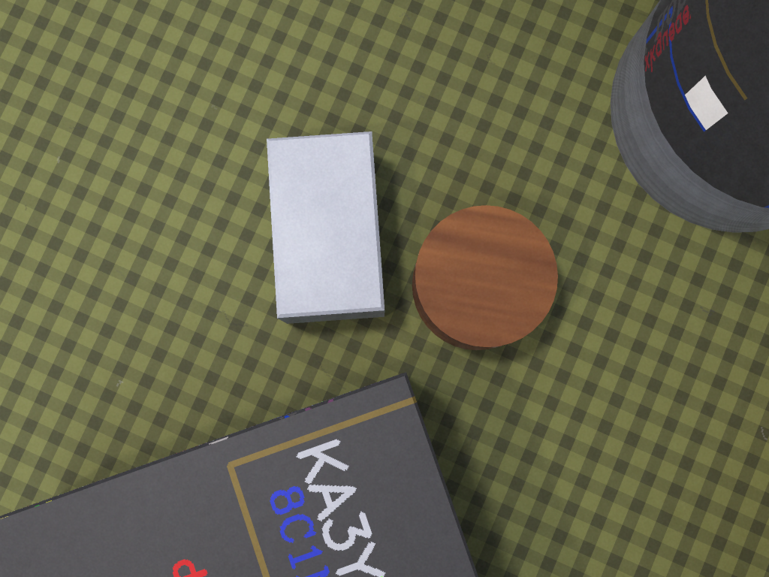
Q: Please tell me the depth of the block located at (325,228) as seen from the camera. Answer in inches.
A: approx. 10.7 in
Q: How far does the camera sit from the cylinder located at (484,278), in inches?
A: approx. 10.6 in
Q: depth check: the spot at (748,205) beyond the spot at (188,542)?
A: yes
